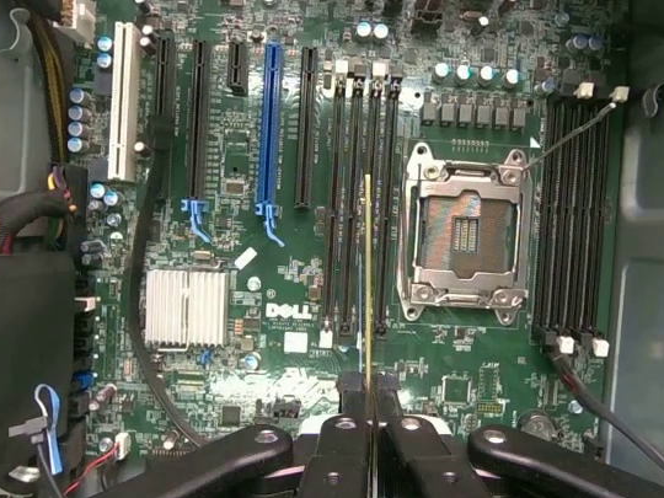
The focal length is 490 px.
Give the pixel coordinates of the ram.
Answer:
(370, 284)

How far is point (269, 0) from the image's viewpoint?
0.899ft

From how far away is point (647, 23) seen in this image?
26.4 cm

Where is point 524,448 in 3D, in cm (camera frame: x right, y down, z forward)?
(3.9, 4.0, 9.7)

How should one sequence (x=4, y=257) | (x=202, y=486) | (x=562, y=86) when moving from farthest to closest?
(x=562, y=86), (x=4, y=257), (x=202, y=486)

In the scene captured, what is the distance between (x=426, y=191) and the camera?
27.6cm

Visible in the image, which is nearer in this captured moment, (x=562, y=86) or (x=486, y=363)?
(x=562, y=86)

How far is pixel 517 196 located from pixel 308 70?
0.14 metres

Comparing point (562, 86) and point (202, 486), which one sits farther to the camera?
point (562, 86)

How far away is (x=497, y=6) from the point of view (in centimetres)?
27.7

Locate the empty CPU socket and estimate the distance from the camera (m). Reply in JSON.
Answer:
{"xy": [462, 229], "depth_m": 0.280}

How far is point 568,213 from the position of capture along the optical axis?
0.916 ft

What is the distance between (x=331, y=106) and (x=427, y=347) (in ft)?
0.50

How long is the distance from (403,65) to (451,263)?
0.388 feet

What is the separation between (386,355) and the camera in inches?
11.25

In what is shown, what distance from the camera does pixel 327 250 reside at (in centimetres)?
28.1

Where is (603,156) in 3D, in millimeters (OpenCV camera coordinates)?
(159, -54, 278)

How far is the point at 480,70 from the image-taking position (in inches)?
10.81

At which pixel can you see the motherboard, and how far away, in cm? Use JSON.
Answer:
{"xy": [257, 296], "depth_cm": 28.4}

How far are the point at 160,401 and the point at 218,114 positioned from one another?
166 millimetres
